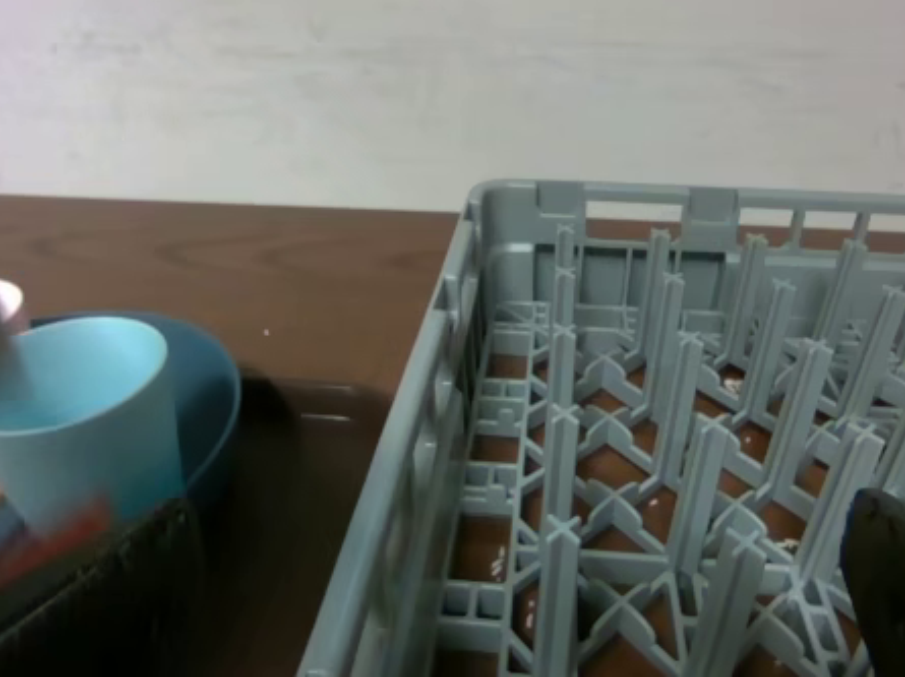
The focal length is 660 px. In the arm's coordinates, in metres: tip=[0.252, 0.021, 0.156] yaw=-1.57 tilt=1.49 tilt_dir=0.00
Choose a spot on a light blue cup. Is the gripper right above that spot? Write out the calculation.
Light blue cup: pixel (57, 436)
Where the gripper would land: below the image
Error right in the image: about -0.157 m
Error up in the image: about 0.111 m
Image right, in the arm's axes = (cos(yaw), sin(yaw)) = (cos(-1.57), sin(-1.57)) = (0.001, -1.000)
Image up, in the arm's axes = (-sin(yaw), cos(yaw)) = (1.000, 0.001)
Move = error right * image right + error up * image up = -0.157 * (0.001, -1.000) + 0.111 * (1.000, 0.001) = (0.111, 0.157) m
New position = tip + move = (0.252, 0.021) + (0.111, 0.157) = (0.363, 0.178) m
Distance to move = sqrt(0.111^2 + 0.157^2) = 0.192 m
Lined up (within 0.02 m)? 0.192 >= 0.02, so no
